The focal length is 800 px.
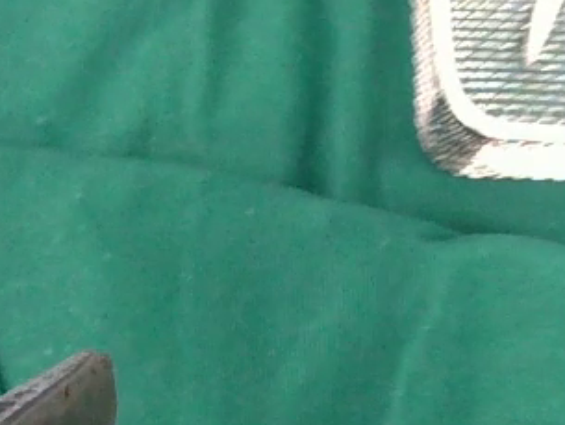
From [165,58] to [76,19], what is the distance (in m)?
0.04

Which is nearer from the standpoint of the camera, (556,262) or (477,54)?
(556,262)

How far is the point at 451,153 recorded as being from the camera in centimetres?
33.2

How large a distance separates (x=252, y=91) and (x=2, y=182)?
112 mm

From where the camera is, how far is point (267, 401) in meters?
0.30

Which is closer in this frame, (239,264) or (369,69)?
(239,264)

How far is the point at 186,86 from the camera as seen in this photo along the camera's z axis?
0.36 m

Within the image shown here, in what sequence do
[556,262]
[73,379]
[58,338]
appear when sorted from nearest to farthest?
[73,379] → [556,262] → [58,338]

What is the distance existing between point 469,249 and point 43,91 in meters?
0.20

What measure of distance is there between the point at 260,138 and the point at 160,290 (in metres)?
0.08

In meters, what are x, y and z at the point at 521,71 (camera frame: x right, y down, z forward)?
(0.112, -0.065, 0.369)

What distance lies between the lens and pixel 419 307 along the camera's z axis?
0.924ft

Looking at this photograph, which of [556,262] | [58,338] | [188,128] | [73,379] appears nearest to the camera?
[73,379]

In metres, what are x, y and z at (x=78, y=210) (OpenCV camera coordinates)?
(-0.083, 0.000, 0.340)

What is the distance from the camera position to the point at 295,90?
36.2 cm

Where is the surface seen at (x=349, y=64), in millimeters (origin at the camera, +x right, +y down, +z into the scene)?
(31, -67, 367)

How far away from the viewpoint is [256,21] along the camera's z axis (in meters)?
0.37

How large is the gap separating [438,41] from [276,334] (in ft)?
0.41

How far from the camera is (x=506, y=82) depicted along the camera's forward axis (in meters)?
0.37

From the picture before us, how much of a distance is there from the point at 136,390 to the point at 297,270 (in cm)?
8.6

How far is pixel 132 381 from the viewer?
32.7cm

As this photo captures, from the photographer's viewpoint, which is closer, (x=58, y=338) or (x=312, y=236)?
(x=312, y=236)

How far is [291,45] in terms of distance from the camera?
36.8cm
